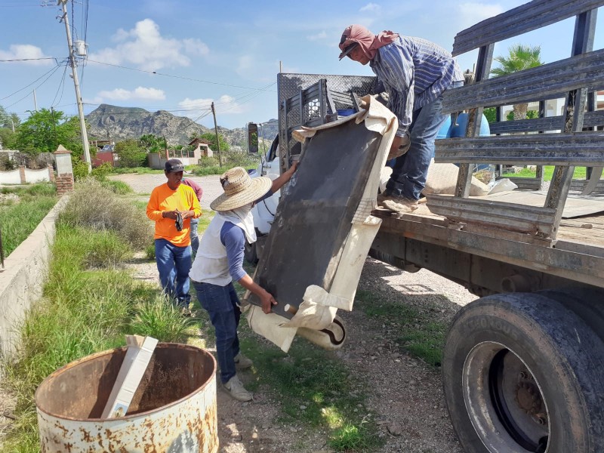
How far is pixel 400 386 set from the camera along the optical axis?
3.55 metres

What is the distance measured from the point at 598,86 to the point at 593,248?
691mm

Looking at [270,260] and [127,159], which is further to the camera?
[127,159]

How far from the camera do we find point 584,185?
11.6ft

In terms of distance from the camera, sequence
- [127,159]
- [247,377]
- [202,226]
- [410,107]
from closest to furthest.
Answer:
[410,107]
[247,377]
[202,226]
[127,159]

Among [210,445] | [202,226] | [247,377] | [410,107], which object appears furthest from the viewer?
[202,226]

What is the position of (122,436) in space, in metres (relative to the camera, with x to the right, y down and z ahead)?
(-0.73, 0.86, 1.86)

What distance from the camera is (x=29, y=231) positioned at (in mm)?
7137

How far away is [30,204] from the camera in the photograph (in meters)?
11.0

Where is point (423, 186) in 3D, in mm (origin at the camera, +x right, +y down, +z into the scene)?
(977, -318, 3637)

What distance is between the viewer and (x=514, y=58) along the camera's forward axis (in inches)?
899

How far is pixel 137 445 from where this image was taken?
6.20 feet

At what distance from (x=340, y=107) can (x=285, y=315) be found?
344 cm

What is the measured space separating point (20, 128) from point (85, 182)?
3593 cm

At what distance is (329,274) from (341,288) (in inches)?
4.6

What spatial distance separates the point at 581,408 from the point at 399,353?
7.70 feet

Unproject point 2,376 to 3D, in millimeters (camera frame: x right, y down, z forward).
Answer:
(-2066, 1034, 3133)

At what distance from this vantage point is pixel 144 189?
24.3 m

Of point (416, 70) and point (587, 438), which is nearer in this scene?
point (587, 438)

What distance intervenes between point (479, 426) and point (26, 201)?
14.6 meters

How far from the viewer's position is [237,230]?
3158mm

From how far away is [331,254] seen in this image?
2686mm
